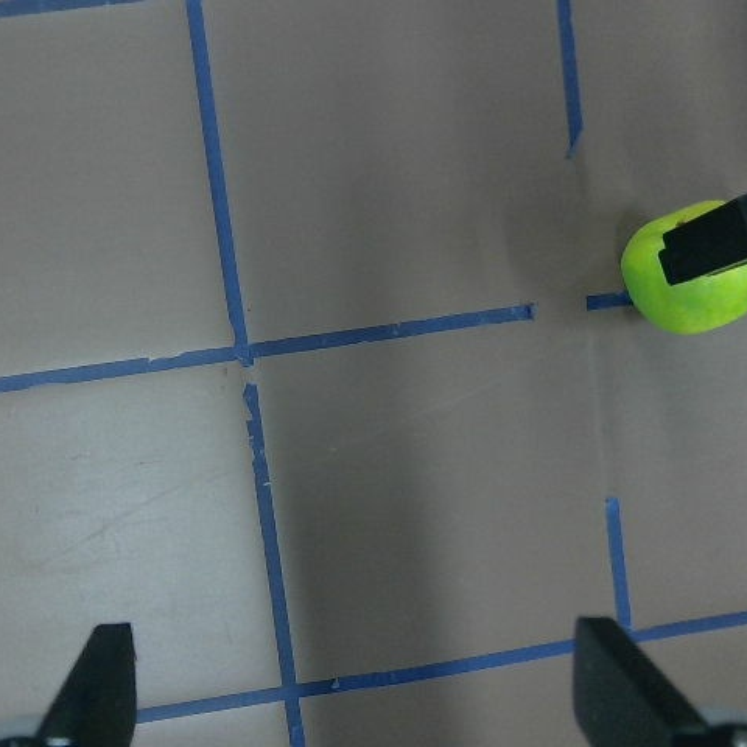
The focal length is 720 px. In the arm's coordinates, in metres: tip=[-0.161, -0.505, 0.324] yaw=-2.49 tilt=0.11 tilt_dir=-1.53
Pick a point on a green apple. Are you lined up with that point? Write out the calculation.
Green apple: at (691, 307)
Where the gripper would land: (286, 450)
Error right in the image ~ 0.246 m
Error up in the image ~ 0.089 m
Image right, in the arm's axes = (cos(yaw), sin(yaw)) = (cos(-2.49), sin(-2.49)) = (-0.795, -0.606)
Image up, in the arm's axes = (-sin(yaw), cos(yaw)) = (0.606, -0.795)
Move = error right * image right + error up * image up = 0.246 * (-0.795, -0.606) + 0.089 * (0.606, -0.795) = (-0.142, -0.220) m
Goal = tip + move = (-0.161, -0.505) + (-0.142, -0.220) = (-0.303, -0.725) m
Length of the move = sqrt((-0.142)**2 + (-0.220)**2) = 0.262 m
Lined up (within 0.02 m)? 0.262 >= 0.02, so no
